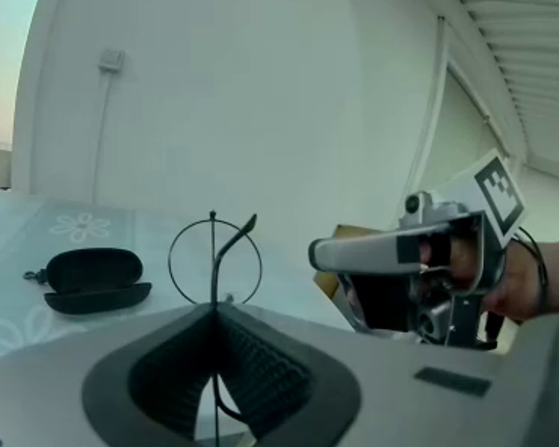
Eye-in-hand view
Which is at a greater distance from the camera, pixel (x=112, y=77) or the case located at (x=95, y=275)?
Pixel (x=112, y=77)

What distance separates pixel (x=216, y=215) from the case located at (x=95, y=275)?
About 0.731 m

Is the gap between the camera and pixel (x=218, y=230) smaller than 1.3 m?
Yes

For pixel (x=274, y=194) and pixel (x=204, y=70), which is farther from the camera?
Pixel (x=274, y=194)

Would you say pixel (x=308, y=234) sits under 2 m away from the camera?
Yes

